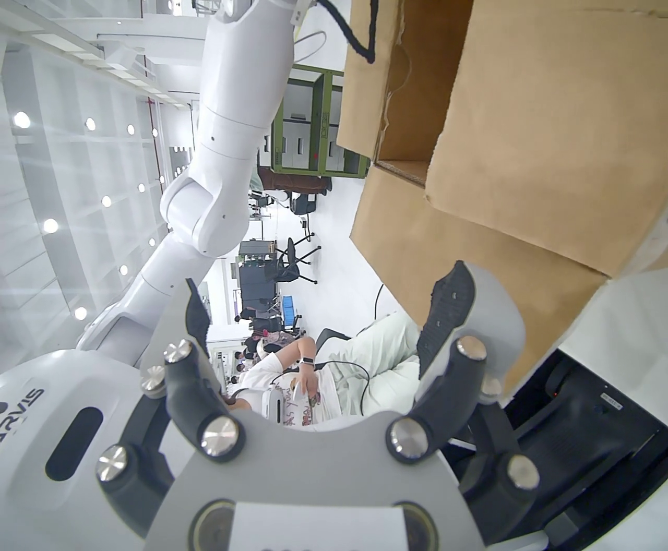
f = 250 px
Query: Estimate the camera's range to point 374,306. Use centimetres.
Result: That's 203.0 centimetres.
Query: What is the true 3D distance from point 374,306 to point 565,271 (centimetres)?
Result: ~193.8 centimetres
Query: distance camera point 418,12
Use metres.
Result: The camera is 0.271 metres from point 418,12.
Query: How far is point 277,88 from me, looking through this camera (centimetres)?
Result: About 27.9 centimetres.
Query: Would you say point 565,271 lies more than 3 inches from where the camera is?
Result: Yes
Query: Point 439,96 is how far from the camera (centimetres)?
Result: That's 32.7 centimetres.
